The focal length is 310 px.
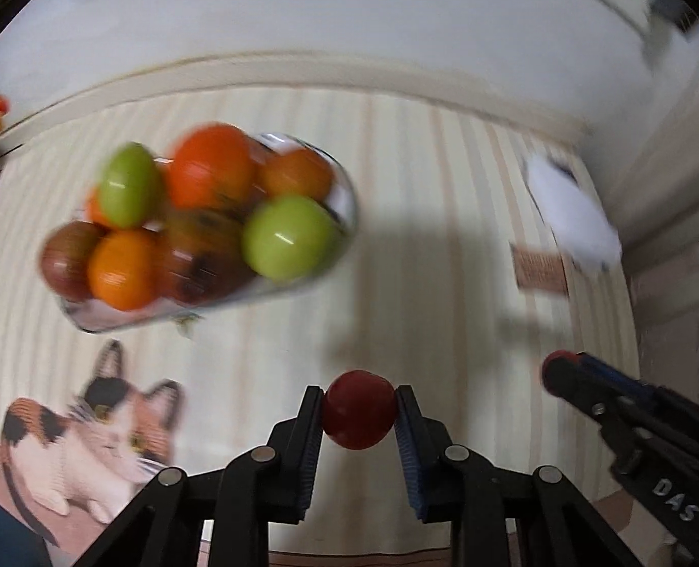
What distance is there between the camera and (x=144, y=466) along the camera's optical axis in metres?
0.18

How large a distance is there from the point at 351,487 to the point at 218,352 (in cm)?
14.6

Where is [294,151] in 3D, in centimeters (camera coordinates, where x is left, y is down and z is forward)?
(4.3, -10.3, 22.7)

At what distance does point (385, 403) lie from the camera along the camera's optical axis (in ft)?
0.36

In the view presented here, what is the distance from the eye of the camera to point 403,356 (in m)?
0.24

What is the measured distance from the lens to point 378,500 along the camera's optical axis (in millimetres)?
199

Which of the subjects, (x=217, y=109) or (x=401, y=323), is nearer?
(x=401, y=323)

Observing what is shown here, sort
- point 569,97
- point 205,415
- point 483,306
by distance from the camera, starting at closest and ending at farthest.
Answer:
1. point 205,415
2. point 483,306
3. point 569,97

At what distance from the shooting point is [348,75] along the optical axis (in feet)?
1.06

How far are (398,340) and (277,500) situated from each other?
0.20 meters

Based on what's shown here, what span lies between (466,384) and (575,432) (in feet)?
0.51

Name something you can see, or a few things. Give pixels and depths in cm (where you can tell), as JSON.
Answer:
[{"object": "small red fruit", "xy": [358, 409], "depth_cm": 10.7}, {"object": "small brown card", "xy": [539, 267], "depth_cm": 29.3}, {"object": "striped cream tablecloth", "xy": [430, 221], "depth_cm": 29.0}, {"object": "white folded paper", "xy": [572, 211], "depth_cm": 29.0}, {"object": "clear glass bowl", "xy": [344, 191]}]

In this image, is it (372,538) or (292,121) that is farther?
(292,121)

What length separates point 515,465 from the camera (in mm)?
219

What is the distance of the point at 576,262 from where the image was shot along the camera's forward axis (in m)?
0.30

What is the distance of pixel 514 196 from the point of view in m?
0.32

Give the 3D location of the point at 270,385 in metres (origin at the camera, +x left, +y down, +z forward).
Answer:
(0.060, 0.076, 0.221)

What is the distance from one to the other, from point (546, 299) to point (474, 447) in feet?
0.56
